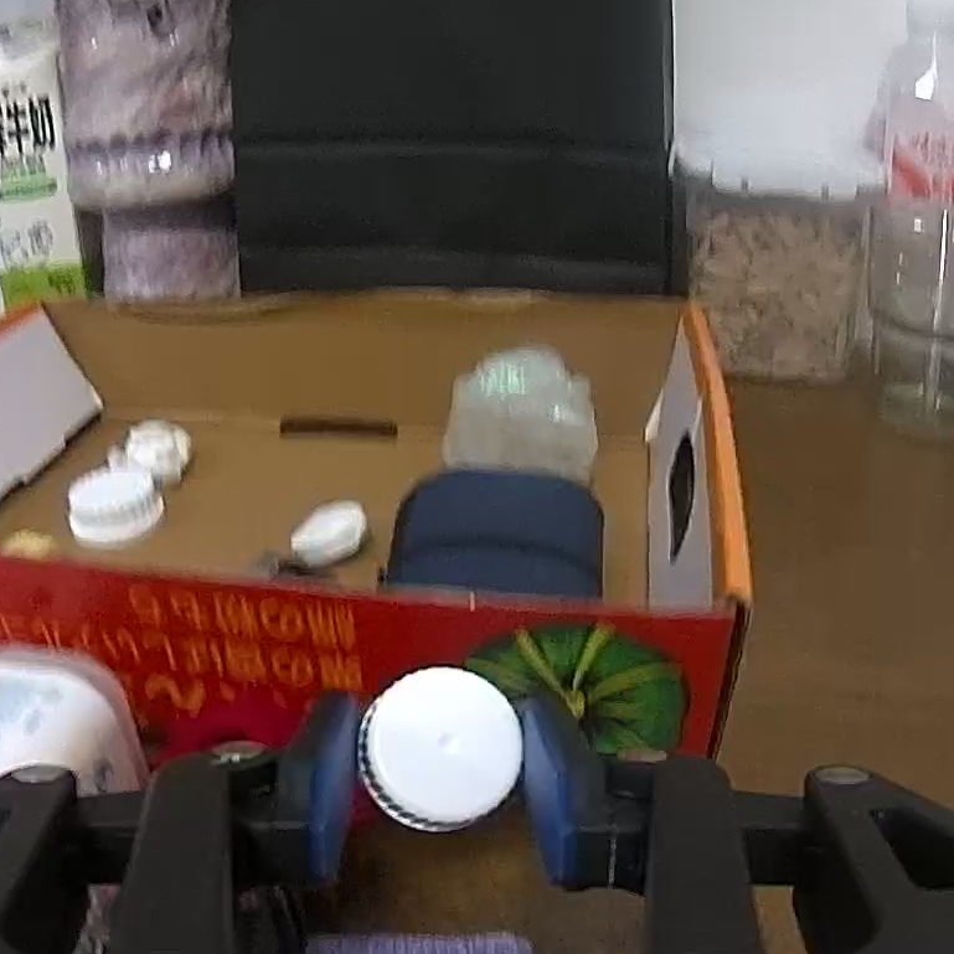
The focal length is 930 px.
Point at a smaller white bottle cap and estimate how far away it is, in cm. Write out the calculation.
Position in the image: (330, 531)
Endpoints: (292, 553), (365, 517)
Size in the image = sqrt((365 - 292)^2 + (553 - 517)^2) = 81 px
True size: about 3.1 cm
Distance from the camera = focal length * true size / size in the image = 930 * 3.1 / 81 = 35.6 cm
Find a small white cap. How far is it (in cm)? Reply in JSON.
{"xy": [111, 503], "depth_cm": 36.4}
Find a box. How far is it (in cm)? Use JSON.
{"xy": [324, 397], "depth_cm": 44.5}
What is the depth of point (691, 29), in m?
0.512
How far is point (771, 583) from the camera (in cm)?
32.5
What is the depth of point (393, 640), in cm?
21.3
